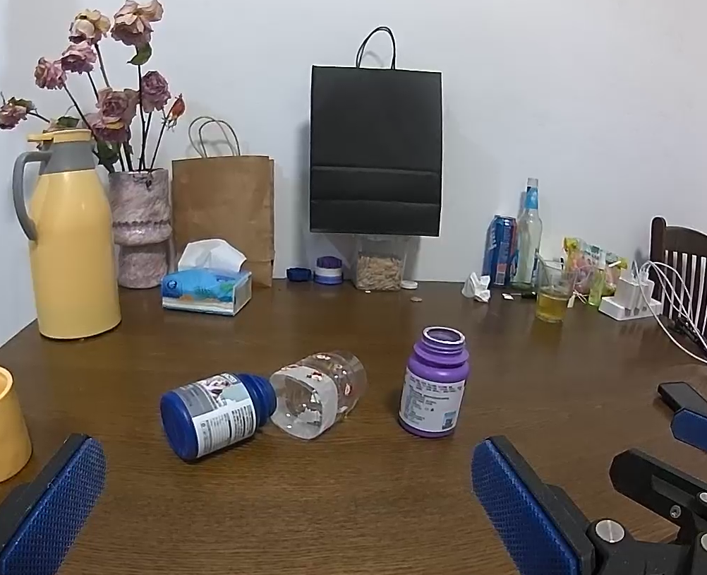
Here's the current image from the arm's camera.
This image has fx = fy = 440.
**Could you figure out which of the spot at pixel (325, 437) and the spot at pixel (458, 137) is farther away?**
The spot at pixel (458, 137), it's more distant.

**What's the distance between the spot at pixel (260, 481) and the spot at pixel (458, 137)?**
approx 33.1 inches

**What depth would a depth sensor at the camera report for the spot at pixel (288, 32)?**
Estimated at 31.5 inches.

